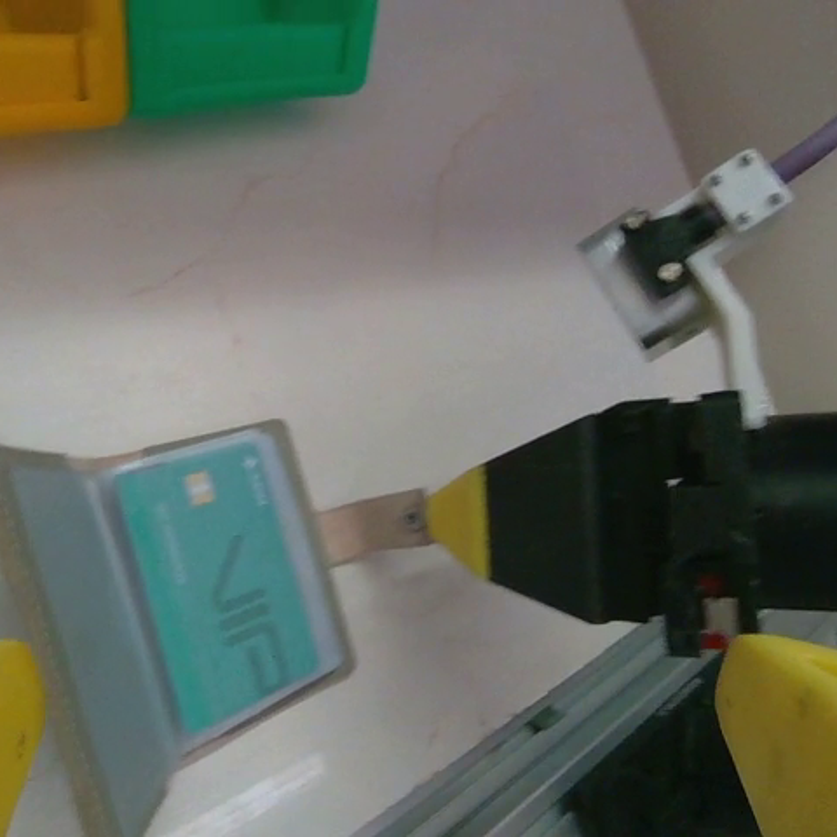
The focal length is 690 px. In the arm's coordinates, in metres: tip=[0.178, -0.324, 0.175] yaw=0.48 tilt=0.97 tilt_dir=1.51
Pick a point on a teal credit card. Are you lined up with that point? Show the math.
Teal credit card: pixel (229, 562)
Spot straight below the gripper: (76, 665)
Gap right in the picture: about 0.045 m
Gap up in the picture: about 0.034 m
Picture right, in the arm's axes = (cos(yaw), sin(yaw)) = (cos(0.48), sin(0.48)) = (0.887, 0.462)
Picture up, in the arm's axes = (-sin(yaw), cos(yaw)) = (-0.462, 0.887)
Move = gap right * picture right + gap up * picture up = 0.045 * (0.887, 0.462) + 0.034 * (-0.462, 0.887) = (0.024, 0.051) m
Goal = tip + move = (0.178, -0.324) + (0.024, 0.051) = (0.202, -0.273) m
Length of the move = sqrt(0.024^2 + 0.051^2) = 0.056 m
Lined up (within 0.02 m)? 0.056 >= 0.02, so no
